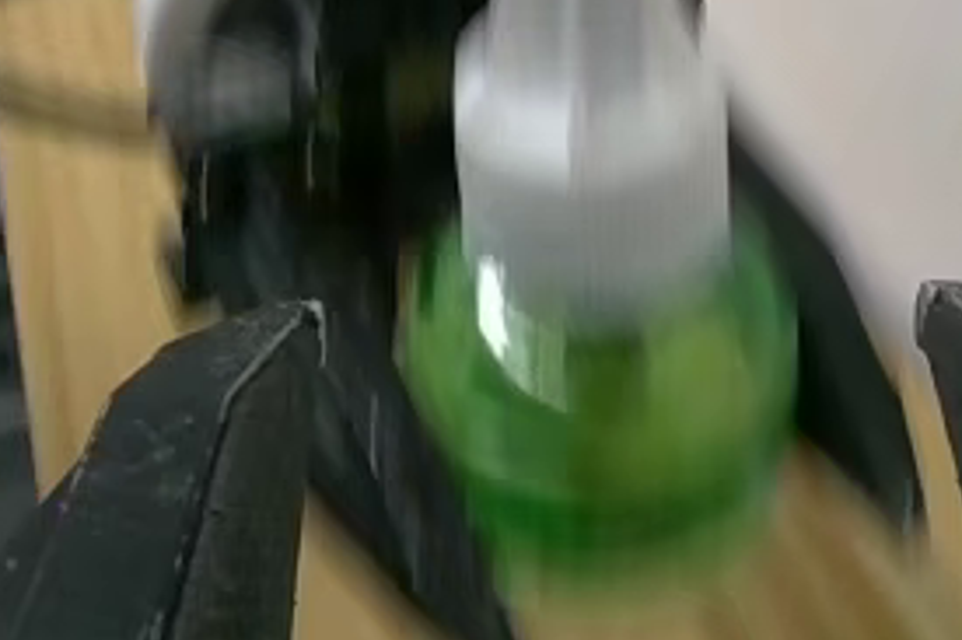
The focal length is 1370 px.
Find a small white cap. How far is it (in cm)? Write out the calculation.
Position in the image: (592, 120)
Opposite edges: (457, 77), (709, 67)
Apparent size = √((709 − 457)² + (77 − 67)²) = 252 px
Actual size ≈ 2.2 cm
Depth = focal length × actual size / apparent size = 1370 × 2.2 / 252 = 12.0 cm
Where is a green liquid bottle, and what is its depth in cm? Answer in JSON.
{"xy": [599, 330], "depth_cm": 13.0}
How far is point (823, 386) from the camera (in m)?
0.155
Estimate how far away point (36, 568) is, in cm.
6.8
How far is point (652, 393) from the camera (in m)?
0.135
